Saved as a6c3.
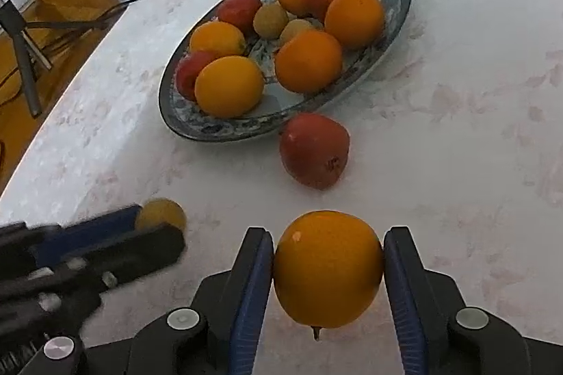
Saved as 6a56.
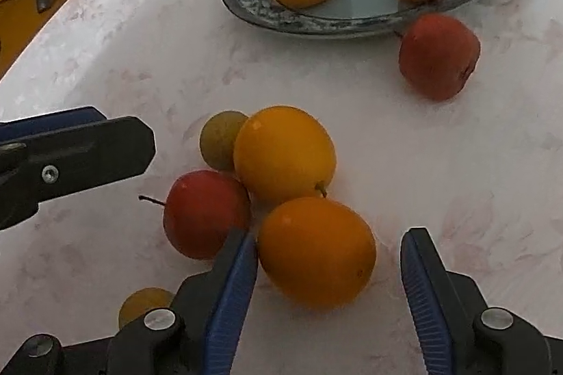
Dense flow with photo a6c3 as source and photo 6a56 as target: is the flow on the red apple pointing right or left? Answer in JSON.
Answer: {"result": "right"}
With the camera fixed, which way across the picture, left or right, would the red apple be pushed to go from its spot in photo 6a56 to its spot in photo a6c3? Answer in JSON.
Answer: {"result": "left"}
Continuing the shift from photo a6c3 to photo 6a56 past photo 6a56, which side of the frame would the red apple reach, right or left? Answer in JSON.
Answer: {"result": "right"}
